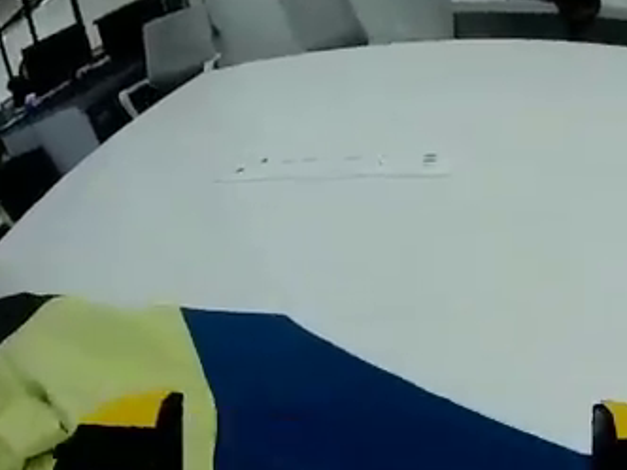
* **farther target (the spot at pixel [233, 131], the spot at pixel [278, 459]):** the spot at pixel [233, 131]
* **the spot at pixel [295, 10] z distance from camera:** 172.4 cm
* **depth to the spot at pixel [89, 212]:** 52.7 cm
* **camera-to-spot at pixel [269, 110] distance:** 65.7 cm
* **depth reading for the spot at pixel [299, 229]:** 36.8 cm
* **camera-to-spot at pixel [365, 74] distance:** 71.0 cm
